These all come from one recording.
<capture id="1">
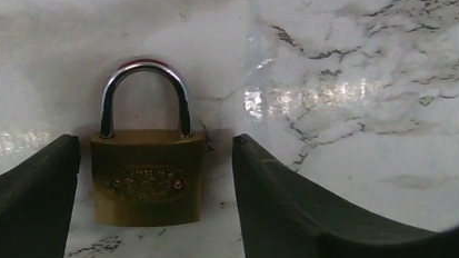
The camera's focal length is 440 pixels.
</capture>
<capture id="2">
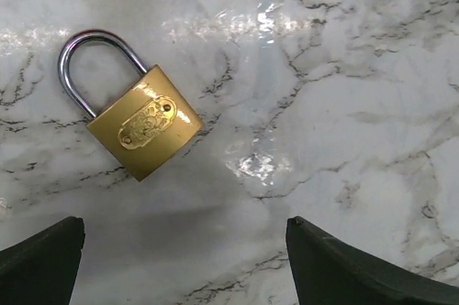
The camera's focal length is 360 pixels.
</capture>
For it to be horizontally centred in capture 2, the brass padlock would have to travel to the right.
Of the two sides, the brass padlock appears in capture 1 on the left.
